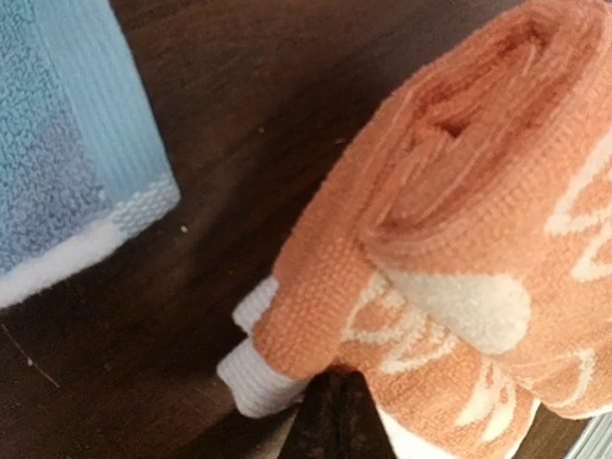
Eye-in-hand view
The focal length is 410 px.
1. Where is the light blue spotted towel at (x=52, y=171) relative to the orange towel at (x=476, y=251) in the image, left or right?
left
2. Image-space vertical direction needed to move the orange towel at (x=476, y=251) onto the light blue spotted towel at (x=52, y=171): up or down?
up
